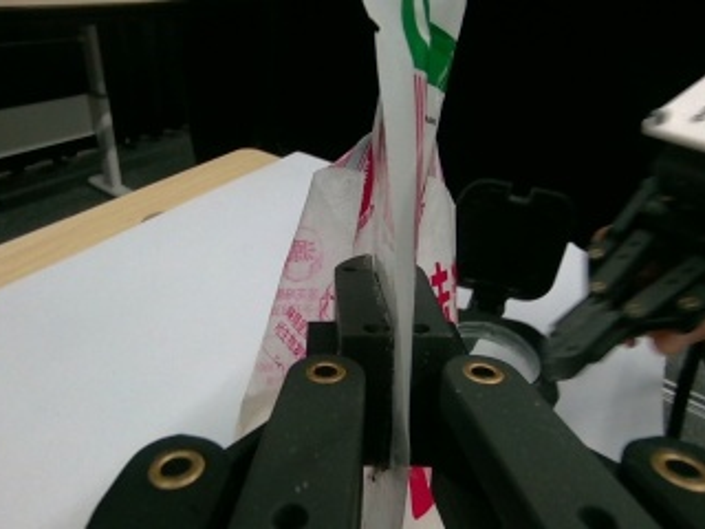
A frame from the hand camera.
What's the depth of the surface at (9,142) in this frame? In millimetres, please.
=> 1631 millimetres
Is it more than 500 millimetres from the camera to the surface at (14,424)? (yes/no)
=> no
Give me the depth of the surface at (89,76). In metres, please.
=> 1.753 metres
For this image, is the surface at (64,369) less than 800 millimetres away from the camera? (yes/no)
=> yes
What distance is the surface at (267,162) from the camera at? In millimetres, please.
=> 731 millimetres
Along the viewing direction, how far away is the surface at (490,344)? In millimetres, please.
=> 306 millimetres
